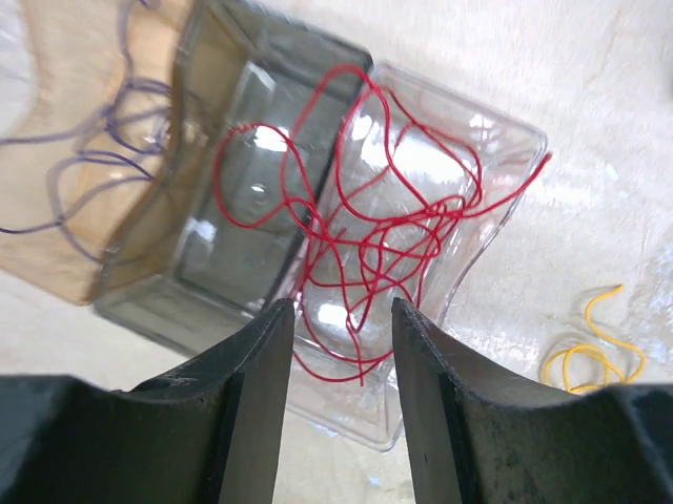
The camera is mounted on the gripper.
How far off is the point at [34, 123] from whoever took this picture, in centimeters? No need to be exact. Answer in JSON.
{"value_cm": 26}

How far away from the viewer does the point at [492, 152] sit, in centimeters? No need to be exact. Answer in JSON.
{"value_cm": 24}

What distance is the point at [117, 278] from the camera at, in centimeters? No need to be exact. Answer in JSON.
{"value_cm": 21}

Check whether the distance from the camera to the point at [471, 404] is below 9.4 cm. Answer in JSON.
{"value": true}

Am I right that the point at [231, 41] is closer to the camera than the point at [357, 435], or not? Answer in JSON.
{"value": true}

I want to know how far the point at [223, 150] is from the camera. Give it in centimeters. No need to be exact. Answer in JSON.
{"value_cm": 25}

